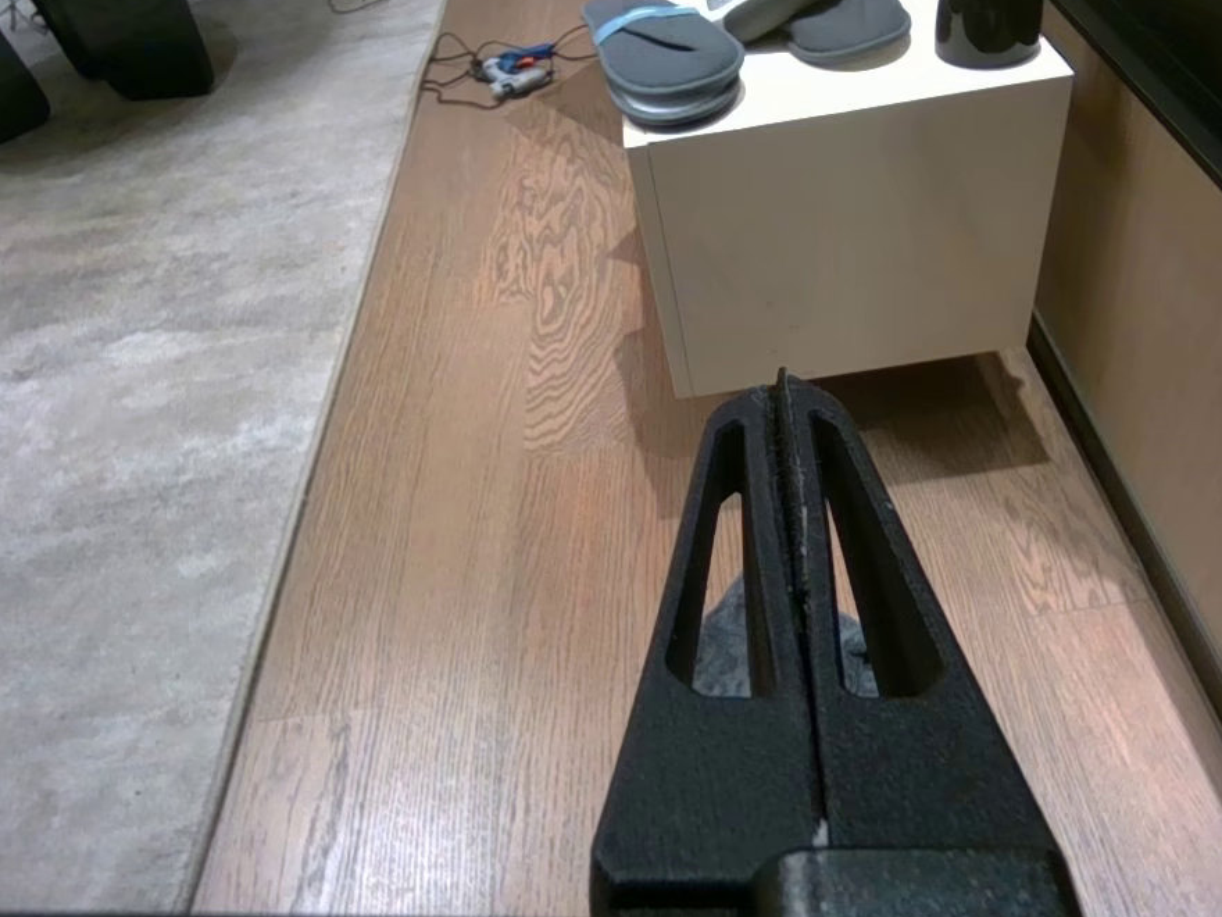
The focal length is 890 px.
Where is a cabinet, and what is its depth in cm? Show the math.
Position in the image: (854, 224)
Endpoints: (635, 196), (1063, 132)
Size in pixels = sqrt((1063 - 635)**2 + (196 - 132)**2) = 433 px
Physical size ~ 38.0 cm
Distance from the camera = focal length * physical size / size in pixels = 890 * 38.0 / 433 = 78.1 cm
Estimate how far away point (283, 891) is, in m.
0.752
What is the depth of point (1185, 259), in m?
0.707
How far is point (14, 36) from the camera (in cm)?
218.9
